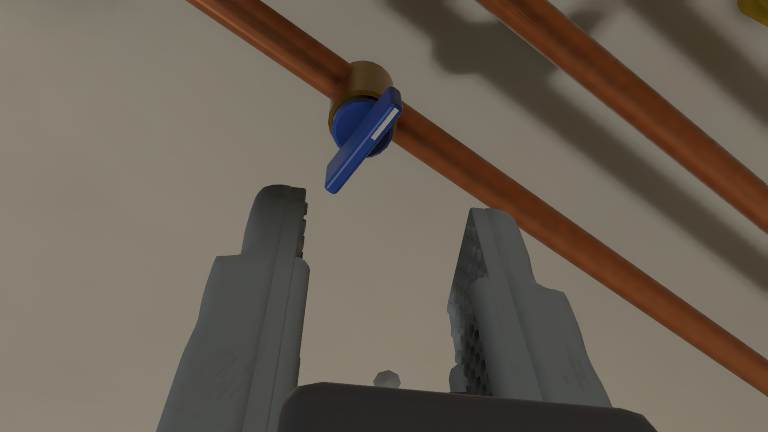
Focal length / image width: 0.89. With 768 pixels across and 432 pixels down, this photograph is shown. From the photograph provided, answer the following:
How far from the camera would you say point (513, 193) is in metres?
0.320

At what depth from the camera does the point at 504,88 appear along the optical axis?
0.364m

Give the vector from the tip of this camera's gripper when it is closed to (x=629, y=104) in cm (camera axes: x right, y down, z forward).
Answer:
(10.7, -5.6, 13.9)

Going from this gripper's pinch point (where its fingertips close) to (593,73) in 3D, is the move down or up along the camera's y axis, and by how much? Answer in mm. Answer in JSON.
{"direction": "up", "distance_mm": 68}

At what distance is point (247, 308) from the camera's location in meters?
0.110

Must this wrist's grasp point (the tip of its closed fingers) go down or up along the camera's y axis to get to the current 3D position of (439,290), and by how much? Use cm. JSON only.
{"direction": "down", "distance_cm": 3.9}

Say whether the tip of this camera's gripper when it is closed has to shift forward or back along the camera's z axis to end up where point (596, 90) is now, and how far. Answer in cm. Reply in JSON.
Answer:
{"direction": "forward", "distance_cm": 13.8}

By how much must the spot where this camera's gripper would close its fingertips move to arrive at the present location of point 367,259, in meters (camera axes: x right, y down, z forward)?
(-0.009, 0.019, 0.259)

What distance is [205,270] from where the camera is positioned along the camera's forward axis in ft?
1.375

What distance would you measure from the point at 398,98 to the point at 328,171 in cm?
4.1

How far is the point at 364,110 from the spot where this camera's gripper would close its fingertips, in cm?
11.7

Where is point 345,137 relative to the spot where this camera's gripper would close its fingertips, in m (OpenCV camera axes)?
(-0.014, -0.038, 0.112)

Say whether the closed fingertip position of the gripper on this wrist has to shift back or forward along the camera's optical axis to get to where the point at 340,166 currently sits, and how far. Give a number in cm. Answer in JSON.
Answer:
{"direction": "forward", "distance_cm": 10.0}

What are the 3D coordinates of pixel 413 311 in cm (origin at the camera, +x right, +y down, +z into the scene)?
(1.9, 6.1, 43.9)

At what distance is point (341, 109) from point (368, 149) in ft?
0.077

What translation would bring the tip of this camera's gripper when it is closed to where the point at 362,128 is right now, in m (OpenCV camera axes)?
(-0.007, -0.041, 0.101)

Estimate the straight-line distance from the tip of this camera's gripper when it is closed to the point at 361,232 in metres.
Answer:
0.250

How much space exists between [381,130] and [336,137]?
0.027 meters

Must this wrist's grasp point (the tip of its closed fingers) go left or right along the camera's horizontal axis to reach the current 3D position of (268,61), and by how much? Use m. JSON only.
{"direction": "left", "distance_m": 0.059}

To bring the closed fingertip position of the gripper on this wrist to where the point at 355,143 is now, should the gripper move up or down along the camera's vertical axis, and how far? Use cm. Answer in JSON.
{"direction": "up", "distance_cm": 3.5}
